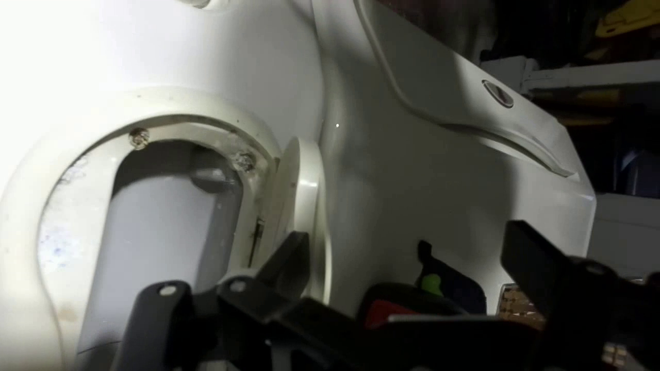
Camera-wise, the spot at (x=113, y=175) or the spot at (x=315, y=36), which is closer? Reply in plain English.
That's the spot at (x=113, y=175).
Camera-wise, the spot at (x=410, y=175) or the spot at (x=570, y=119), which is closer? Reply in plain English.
That's the spot at (x=410, y=175).
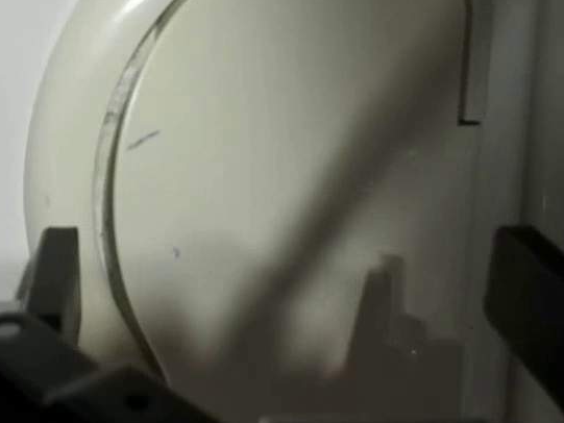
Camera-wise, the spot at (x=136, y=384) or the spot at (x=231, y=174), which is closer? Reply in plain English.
That's the spot at (x=136, y=384).
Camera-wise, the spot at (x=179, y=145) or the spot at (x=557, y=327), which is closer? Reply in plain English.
That's the spot at (x=557, y=327).
